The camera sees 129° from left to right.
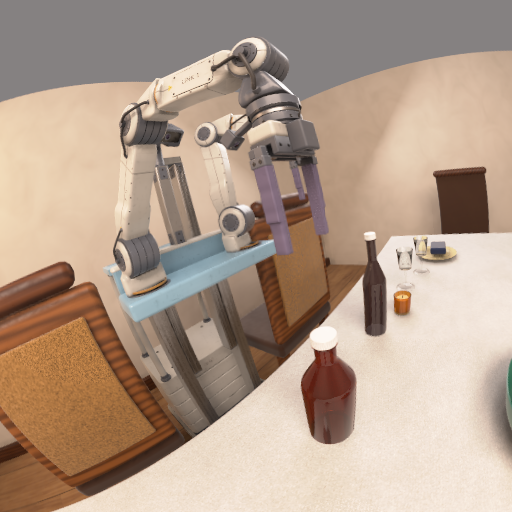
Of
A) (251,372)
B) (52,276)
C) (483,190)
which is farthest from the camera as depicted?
(483,190)

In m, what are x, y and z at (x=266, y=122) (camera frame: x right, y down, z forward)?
(0.011, -0.143, 0.214)

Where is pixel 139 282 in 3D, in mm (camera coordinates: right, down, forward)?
(-308, 70, 544)

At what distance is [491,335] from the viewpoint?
38.2cm

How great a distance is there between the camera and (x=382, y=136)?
236.1 cm

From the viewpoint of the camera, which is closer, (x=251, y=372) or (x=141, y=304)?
(x=141, y=304)

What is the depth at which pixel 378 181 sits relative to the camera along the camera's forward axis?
2.640 metres

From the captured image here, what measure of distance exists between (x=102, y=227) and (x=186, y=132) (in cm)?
117.9

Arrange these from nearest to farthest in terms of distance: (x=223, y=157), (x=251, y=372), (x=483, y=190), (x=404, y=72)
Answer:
(x=223, y=157) < (x=251, y=372) < (x=483, y=190) < (x=404, y=72)

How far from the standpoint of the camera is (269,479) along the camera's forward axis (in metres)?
0.285

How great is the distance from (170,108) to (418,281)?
3.628ft

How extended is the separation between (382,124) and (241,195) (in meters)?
2.096

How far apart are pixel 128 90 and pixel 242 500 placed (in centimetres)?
253.3

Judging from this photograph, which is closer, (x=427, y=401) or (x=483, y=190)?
(x=427, y=401)

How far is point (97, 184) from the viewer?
1.368m

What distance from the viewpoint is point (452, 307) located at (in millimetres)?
589

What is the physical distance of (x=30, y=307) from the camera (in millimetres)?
380

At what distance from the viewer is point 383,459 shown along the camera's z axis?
0.835 feet

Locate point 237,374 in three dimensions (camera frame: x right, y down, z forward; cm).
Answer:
(-9.9, 63.7, 110.4)

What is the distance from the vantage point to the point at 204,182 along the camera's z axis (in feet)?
6.724

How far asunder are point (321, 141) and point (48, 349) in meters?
3.597

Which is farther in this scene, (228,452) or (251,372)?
(251,372)

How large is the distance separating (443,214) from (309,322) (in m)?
1.789
